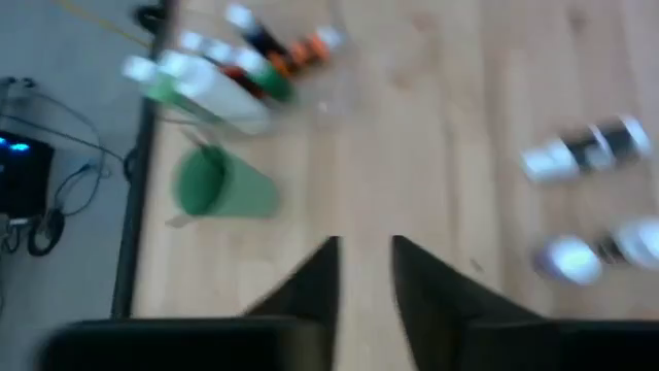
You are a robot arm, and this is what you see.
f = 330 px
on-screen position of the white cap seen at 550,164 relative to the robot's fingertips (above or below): above
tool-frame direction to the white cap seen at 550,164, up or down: down
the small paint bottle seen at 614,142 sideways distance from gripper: right by 25.5 cm
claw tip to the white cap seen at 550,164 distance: 30.8 cm
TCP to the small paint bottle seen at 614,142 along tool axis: 21.2 cm
